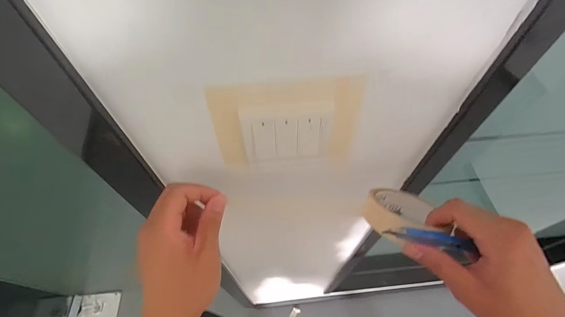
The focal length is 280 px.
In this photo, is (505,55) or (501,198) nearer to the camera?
(505,55)

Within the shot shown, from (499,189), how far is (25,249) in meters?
2.36

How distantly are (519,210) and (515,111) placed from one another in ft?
1.67

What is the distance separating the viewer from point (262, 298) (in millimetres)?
1292

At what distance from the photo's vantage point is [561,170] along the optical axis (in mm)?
1155

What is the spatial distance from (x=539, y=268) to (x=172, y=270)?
30.7 centimetres

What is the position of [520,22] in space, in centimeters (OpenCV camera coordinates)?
(17.0, -9.7, 20.0)

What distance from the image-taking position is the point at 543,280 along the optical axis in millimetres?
223

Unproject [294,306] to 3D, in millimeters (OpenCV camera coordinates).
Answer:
(60, 730, 1382)

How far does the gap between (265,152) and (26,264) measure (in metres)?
1.67

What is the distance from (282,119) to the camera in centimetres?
25.7

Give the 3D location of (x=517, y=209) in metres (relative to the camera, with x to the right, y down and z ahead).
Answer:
(1.187, 0.255, 1.413)

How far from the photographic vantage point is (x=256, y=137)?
26.9 cm

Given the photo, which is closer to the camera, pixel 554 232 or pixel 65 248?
pixel 554 232

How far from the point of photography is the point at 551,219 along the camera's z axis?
48.71 inches

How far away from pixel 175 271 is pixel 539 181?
1594 mm

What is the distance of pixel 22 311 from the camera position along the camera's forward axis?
1266 millimetres

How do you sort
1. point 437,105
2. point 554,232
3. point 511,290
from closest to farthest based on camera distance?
point 511,290
point 437,105
point 554,232

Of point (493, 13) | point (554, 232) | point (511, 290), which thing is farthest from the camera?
point (554, 232)

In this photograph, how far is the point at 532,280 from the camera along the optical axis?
22.2 cm

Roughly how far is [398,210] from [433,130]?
0.11 metres

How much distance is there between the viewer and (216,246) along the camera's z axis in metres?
0.28

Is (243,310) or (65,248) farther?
(65,248)
